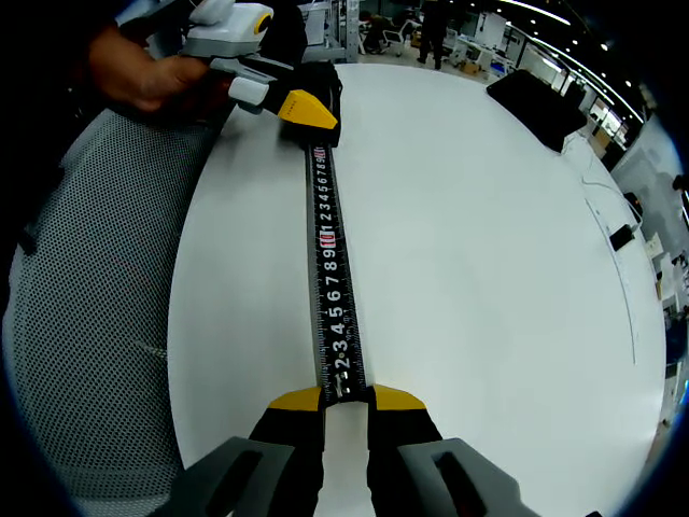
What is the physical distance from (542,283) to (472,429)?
142 millimetres

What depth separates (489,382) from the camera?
0.125m

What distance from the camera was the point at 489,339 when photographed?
0.137 meters

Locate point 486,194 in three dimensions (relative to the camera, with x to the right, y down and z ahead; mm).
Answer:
(141, -79, 189)

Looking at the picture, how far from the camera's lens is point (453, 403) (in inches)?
4.78

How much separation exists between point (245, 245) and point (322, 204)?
0.223 ft

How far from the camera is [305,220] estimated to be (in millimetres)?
174

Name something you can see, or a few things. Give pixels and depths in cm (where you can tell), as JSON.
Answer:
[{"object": "blade", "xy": [325, 248], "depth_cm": 14.4}, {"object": "case", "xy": [320, 85], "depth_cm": 16.5}, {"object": "mesh chair", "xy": [98, 280]}]

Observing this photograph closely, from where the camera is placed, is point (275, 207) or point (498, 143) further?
point (498, 143)

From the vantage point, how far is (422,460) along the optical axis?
1.82 inches

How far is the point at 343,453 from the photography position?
0.110 meters

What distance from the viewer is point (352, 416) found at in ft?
0.392

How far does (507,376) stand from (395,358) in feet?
0.303

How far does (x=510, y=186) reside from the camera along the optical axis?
19.7 centimetres

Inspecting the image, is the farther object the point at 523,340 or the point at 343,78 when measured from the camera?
the point at 343,78

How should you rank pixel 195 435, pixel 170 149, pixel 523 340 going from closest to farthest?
pixel 195 435
pixel 523 340
pixel 170 149

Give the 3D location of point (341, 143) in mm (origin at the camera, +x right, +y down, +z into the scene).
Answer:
(-5, -137, 214)

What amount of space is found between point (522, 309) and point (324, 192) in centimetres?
18.8
